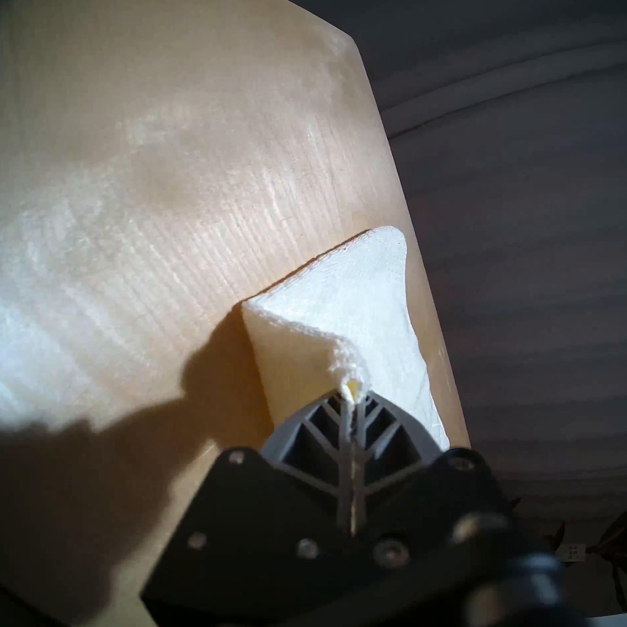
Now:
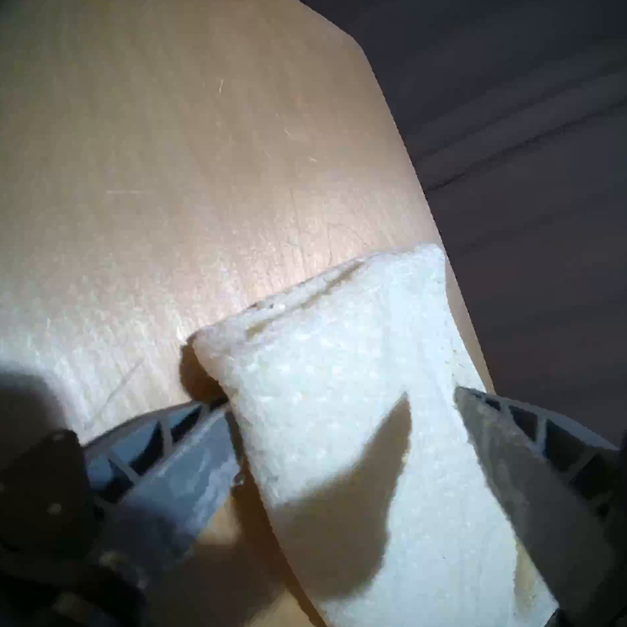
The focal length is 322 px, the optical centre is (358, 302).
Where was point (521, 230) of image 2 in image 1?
[464, 182]
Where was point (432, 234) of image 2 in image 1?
[401, 203]
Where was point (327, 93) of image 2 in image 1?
[342, 109]
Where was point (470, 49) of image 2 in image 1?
[437, 13]
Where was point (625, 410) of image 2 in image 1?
[536, 333]
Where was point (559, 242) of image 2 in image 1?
[495, 195]
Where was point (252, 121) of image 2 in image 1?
[315, 154]
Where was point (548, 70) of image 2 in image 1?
[504, 42]
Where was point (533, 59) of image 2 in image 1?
[493, 31]
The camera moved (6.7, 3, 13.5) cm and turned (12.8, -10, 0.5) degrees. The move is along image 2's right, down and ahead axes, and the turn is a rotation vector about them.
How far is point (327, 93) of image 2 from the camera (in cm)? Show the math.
Same point in image 1: (342, 109)
Lens distortion: too large to triangulate
Depth ≈ 23.3 cm
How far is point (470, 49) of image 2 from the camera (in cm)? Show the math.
Same point in image 1: (437, 13)
Lens distortion: too large to triangulate
Depth ≈ 71.3 cm
